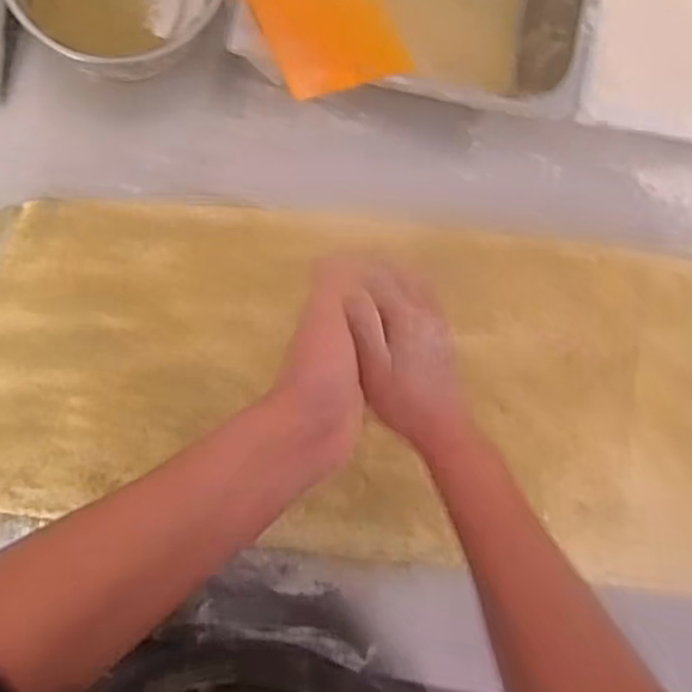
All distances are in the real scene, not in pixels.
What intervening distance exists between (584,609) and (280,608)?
0.32 m

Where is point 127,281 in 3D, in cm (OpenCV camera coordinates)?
(-21.0, -6.1, 64.6)

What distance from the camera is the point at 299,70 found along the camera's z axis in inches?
22.55

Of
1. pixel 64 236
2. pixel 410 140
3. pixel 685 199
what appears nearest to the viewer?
pixel 64 236

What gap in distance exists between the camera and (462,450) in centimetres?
53.7

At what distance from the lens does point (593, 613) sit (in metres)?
0.51

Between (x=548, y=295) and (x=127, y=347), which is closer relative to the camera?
(x=127, y=347)

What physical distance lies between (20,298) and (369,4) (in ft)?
1.39

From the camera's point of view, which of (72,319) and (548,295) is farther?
(548,295)

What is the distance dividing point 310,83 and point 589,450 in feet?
1.53

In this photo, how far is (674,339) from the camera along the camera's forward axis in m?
0.80

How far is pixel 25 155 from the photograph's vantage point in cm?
63.7

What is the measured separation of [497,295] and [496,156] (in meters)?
0.14

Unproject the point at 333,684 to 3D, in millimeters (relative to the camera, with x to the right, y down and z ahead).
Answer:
(-17, 249, 596)

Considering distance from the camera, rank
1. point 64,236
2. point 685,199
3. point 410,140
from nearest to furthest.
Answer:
point 64,236, point 410,140, point 685,199

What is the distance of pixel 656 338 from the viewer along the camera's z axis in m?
0.80

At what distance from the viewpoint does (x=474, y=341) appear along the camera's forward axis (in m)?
0.76

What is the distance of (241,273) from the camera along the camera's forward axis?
2.229 feet

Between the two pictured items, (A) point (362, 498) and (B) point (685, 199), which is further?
(B) point (685, 199)

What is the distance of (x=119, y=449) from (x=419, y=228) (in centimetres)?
36.8

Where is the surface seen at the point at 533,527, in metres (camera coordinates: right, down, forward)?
(0.117, 0.113, 0.526)

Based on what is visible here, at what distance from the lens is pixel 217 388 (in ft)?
2.27

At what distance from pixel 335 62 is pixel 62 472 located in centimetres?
45.3
